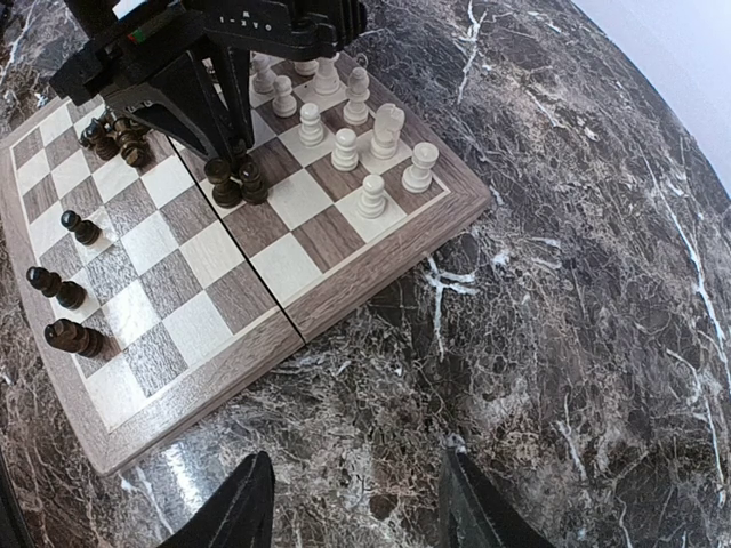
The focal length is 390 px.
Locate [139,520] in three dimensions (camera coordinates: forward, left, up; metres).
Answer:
(0.179, 0.129, -0.147)

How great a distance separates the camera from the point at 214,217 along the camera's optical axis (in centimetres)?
21.3

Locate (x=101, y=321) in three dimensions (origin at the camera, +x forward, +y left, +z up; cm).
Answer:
(19.1, 14.5, -2.7)

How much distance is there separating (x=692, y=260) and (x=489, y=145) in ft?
0.709

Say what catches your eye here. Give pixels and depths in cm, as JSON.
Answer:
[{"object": "marble table", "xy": [571, 285], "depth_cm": 24.2}]

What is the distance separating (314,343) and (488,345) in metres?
0.104

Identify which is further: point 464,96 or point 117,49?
point 464,96

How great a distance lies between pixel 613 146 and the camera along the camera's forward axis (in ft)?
0.939

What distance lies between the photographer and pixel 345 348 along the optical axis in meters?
0.221

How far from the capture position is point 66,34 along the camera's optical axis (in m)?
0.303

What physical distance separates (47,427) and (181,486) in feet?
0.343

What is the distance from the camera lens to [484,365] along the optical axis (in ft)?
0.729

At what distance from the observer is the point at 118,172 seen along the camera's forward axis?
0.220m

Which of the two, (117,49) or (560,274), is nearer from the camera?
(117,49)

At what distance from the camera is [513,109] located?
0.943ft

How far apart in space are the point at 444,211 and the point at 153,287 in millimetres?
172

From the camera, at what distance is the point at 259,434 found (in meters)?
0.203
